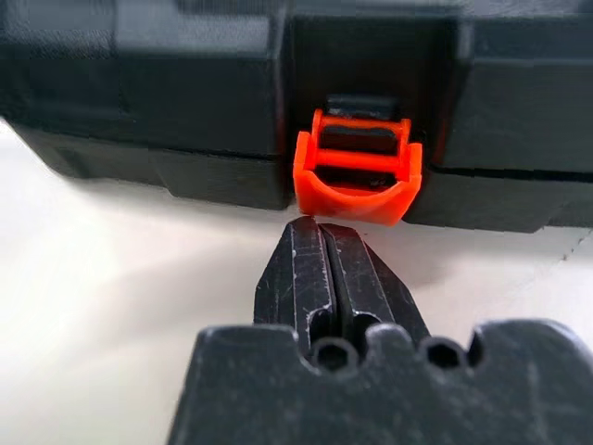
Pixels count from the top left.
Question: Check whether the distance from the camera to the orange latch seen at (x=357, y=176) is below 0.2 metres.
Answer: Yes.

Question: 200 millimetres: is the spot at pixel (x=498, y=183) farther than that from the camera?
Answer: No.

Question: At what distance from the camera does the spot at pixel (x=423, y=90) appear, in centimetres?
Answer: 8.1 centimetres.

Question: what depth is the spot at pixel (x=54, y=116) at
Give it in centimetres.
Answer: 10.0 centimetres.

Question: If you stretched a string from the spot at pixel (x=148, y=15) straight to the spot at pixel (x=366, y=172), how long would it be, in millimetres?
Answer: 60 millimetres.

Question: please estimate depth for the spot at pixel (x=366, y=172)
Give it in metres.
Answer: 0.089 metres.

